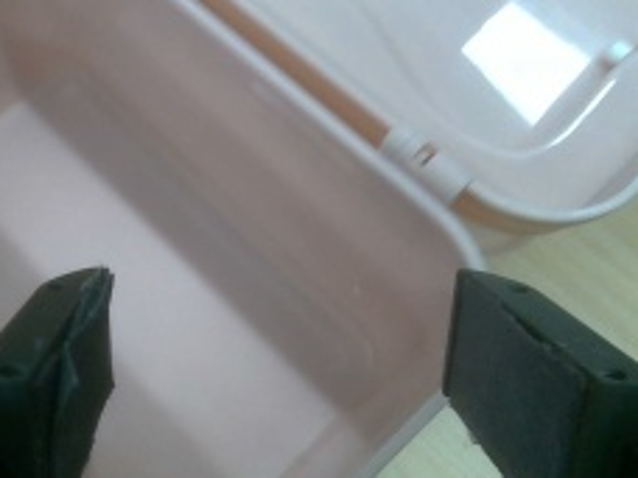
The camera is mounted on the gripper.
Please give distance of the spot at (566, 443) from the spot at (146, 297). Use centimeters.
20 centimeters

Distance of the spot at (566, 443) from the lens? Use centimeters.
8 centimeters

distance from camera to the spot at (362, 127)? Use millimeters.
157 millimeters

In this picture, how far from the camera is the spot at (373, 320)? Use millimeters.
251 millimeters

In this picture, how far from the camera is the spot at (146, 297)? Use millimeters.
251 millimeters

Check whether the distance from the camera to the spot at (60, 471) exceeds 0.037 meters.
Yes

